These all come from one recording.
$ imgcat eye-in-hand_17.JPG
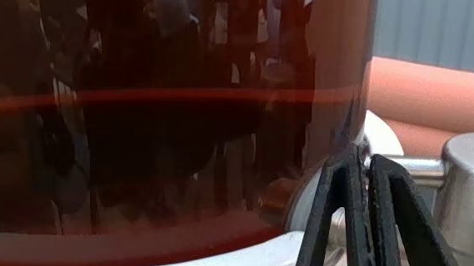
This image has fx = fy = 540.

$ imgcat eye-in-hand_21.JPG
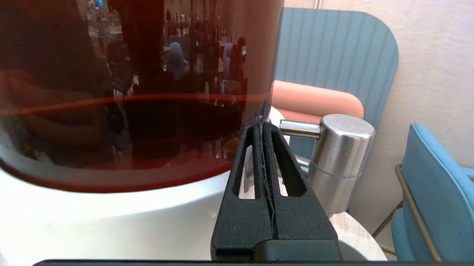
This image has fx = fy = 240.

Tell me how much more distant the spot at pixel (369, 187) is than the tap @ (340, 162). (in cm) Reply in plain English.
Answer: Along the viewing axis, the spot at pixel (369, 187) lies beyond the tap @ (340, 162) by 104.7 cm.
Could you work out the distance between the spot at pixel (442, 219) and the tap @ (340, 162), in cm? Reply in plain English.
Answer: The 3D distance between the spot at pixel (442, 219) and the tap @ (340, 162) comes to 70.0 cm.
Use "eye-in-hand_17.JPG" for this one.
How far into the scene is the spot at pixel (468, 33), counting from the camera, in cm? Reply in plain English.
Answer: The spot at pixel (468, 33) lies at roughly 101.6 cm from the camera.
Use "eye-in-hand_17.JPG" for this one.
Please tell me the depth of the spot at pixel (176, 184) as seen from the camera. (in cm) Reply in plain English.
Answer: The camera is separated from the spot at pixel (176, 184) by 13.7 cm.
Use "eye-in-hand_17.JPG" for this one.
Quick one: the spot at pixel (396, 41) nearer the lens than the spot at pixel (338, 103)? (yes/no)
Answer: No.
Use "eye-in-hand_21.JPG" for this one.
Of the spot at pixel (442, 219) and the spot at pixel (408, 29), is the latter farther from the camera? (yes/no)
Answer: Yes.
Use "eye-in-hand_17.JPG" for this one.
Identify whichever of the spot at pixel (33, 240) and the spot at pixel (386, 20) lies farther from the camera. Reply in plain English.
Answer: When the spot at pixel (33, 240) and the spot at pixel (386, 20) are compared by camera distance, the farther is the spot at pixel (386, 20).
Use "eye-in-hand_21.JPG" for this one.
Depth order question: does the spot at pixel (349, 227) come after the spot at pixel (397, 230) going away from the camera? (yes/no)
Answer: No.
